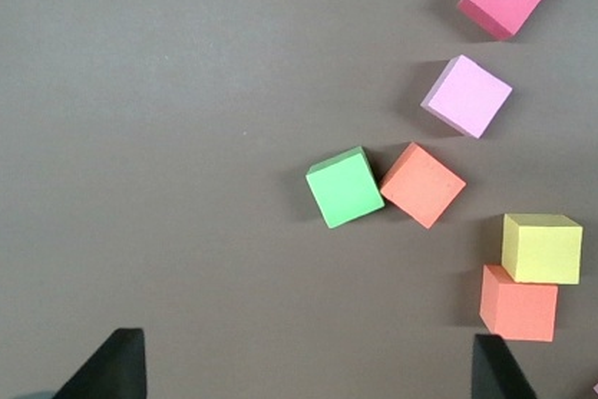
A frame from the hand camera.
The axial distance from the jaws to the yellow cube located at <542, 243> is 39 centimeters.
The forward offset of the orange block located at <418, 182> from the gripper's fingertips along the approach axis is 39 centimeters.
The left/right gap between the gripper fingers and the yellow cube located at <542, 243> measures 21 centimeters right.
The left/right gap between the gripper fingers and the orange block located at <418, 182> measures 8 centimeters right.
